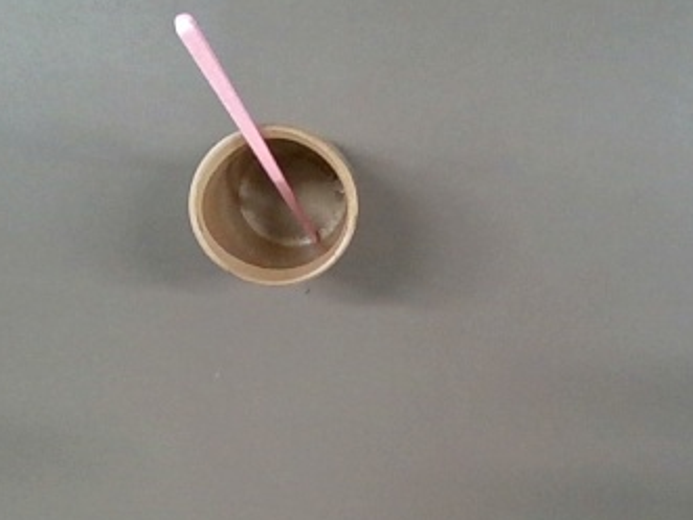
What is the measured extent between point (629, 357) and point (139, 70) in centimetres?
36.9

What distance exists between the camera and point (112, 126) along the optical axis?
531 millimetres

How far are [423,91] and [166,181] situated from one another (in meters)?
0.174

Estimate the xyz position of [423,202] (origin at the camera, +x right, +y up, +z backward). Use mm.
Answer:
(50, 36, -529)

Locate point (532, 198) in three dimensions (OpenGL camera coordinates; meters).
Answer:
(0.119, 0.039, -0.526)

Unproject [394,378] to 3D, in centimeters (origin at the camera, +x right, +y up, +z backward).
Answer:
(3.3, -8.1, -54.6)

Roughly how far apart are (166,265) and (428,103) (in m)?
0.199

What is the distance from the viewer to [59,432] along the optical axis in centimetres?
56.1

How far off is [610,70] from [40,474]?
0.470 metres

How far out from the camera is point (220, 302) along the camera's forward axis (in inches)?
21.41

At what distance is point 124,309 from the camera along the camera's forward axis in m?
0.547

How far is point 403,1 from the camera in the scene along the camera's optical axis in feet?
1.686

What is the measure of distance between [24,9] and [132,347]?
8.79 inches

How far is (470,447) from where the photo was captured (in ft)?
1.804

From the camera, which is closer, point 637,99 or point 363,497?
point 637,99

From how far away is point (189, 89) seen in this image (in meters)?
0.526

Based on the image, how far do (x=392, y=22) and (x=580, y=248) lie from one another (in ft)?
0.609

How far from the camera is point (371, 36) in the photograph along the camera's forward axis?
0.517 m

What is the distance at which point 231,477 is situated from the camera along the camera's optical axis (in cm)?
56.0
